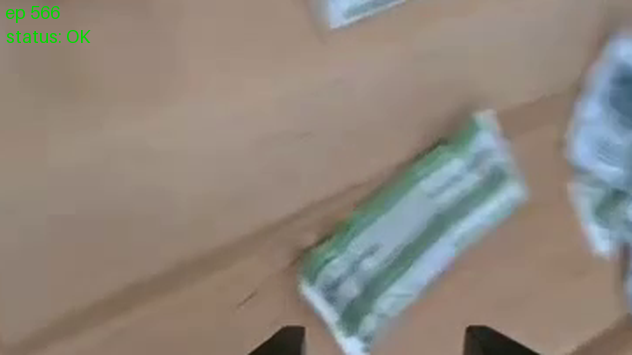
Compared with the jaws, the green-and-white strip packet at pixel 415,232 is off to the right.
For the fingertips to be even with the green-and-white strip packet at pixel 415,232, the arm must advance 80 mm.
